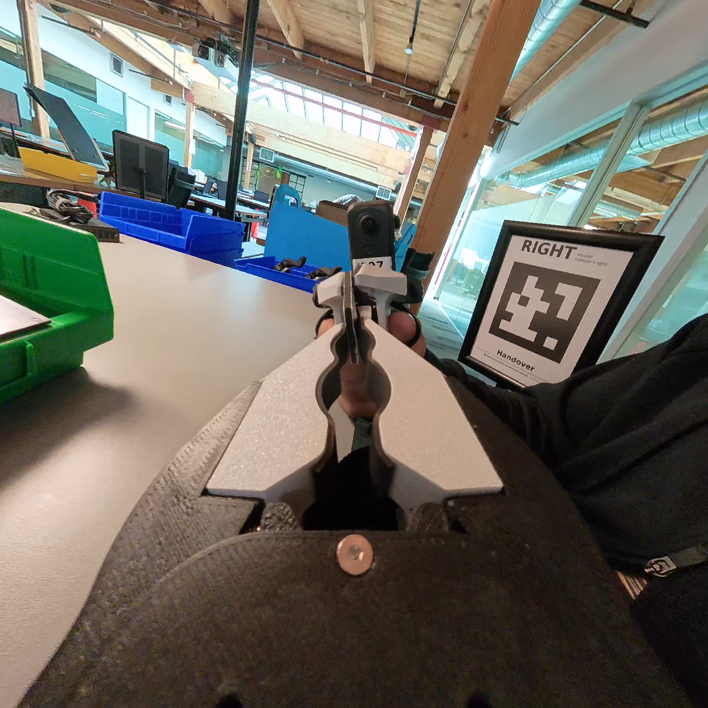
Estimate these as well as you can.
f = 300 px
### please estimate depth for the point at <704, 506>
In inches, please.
About 7.4 inches from the camera.

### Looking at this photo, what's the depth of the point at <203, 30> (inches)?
Estimated at 170.2 inches.

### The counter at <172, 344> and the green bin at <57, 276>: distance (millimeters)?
~104 millimeters

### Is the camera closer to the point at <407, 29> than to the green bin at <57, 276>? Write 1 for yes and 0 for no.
0

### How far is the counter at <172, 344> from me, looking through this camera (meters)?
Somewhere near 0.304 meters.

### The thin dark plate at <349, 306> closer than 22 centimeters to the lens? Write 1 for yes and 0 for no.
1

